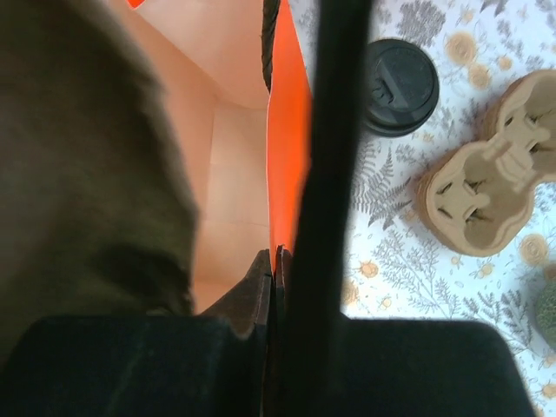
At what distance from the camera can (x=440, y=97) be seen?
16.16 inches

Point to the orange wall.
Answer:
(291, 130)

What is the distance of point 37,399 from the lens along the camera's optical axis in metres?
0.029

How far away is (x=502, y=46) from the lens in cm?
41.7

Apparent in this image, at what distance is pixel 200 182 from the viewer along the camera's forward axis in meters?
0.376

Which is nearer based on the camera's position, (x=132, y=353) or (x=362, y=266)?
(x=132, y=353)

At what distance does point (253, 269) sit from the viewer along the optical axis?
0.380 ft

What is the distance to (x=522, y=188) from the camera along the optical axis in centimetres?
35.7

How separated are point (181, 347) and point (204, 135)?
36.8 cm

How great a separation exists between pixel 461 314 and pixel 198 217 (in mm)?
333

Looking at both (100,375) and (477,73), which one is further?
(477,73)

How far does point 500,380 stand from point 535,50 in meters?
0.537

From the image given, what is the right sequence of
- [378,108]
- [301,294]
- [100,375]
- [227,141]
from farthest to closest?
[227,141] > [378,108] > [301,294] > [100,375]

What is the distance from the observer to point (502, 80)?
0.416m

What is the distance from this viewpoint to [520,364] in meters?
0.414

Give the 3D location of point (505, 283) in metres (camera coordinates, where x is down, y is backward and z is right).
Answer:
(0.087, -0.414, 0.278)

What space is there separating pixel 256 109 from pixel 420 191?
20.2 cm

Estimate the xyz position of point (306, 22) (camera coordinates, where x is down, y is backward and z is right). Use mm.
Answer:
(-224, -399, 33)
